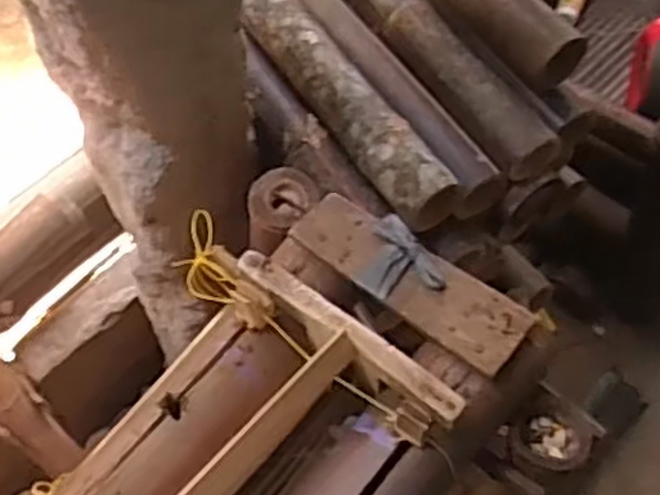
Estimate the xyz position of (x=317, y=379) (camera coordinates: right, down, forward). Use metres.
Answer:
(-0.009, 0.087, 0.561)

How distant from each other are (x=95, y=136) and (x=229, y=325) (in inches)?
13.62

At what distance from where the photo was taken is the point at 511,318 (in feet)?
1.91

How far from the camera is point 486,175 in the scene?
876 millimetres

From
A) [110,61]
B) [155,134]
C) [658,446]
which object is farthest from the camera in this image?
[658,446]

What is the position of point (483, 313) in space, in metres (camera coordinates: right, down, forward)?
(0.106, 0.045, 0.588)

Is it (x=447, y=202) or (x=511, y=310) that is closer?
(x=511, y=310)

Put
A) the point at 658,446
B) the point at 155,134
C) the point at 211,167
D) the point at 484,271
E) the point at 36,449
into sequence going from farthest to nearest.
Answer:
the point at 658,446 → the point at 484,271 → the point at 36,449 → the point at 211,167 → the point at 155,134

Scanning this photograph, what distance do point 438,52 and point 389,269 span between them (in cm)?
39.1

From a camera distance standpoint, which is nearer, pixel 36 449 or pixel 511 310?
pixel 511 310

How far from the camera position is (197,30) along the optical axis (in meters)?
0.75

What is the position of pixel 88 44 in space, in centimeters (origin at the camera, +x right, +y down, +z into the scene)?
(-19.8, -16.6, 67.5)

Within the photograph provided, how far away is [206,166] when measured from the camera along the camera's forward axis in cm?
89.1

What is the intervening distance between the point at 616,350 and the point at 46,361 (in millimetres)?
1023

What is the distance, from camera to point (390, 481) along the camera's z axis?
1.798 feet

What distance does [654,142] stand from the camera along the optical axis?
1266 millimetres

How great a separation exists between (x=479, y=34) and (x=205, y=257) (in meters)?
0.39

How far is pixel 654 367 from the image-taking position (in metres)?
1.61

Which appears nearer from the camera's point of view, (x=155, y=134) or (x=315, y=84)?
(x=155, y=134)

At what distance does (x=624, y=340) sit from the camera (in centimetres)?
160.2

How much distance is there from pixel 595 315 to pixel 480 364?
1.09 meters

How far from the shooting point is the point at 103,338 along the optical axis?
4.193 ft

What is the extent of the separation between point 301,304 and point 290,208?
0.418 ft
